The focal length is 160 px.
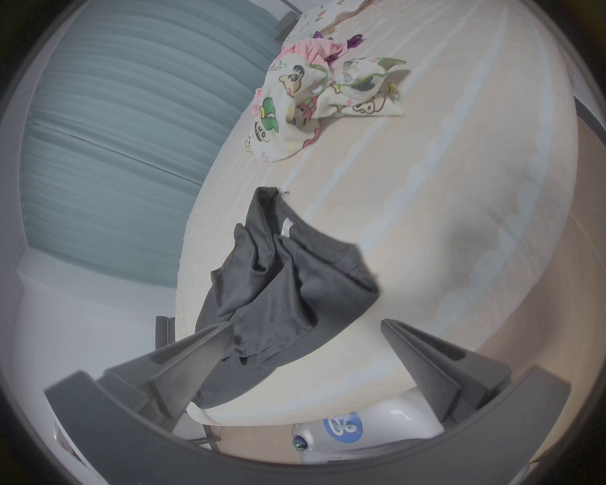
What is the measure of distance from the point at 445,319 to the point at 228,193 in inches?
20.47

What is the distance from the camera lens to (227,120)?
1134 mm

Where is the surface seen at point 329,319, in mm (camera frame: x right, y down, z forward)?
(21, 59, 118)

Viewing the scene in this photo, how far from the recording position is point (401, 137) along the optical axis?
0.118 m

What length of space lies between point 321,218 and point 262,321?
0.418ft

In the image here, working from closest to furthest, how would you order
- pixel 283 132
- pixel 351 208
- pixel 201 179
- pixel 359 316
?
pixel 359 316 → pixel 351 208 → pixel 283 132 → pixel 201 179

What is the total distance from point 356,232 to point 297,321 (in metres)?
0.091

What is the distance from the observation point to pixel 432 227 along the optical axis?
0.090 m

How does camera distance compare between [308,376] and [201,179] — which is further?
[201,179]

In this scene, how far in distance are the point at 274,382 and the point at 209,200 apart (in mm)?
732

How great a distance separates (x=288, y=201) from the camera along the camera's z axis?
0.215 meters

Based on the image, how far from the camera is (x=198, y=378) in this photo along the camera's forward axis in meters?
0.053

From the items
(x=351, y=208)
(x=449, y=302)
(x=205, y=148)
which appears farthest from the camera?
(x=205, y=148)

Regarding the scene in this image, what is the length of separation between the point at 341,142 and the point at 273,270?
16.9cm

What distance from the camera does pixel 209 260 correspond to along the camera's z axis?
41.3 cm

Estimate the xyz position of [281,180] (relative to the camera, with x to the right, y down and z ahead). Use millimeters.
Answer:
(-32, -96, 242)

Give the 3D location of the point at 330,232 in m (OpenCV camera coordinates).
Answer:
(0.026, -0.009, 0.151)

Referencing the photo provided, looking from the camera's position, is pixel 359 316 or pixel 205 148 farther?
pixel 205 148

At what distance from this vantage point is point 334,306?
11.8cm

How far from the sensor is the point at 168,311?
5.607 feet

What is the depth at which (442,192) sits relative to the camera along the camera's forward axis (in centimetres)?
8.8

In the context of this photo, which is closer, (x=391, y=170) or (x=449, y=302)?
(x=449, y=302)

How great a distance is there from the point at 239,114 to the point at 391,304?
66.05 inches
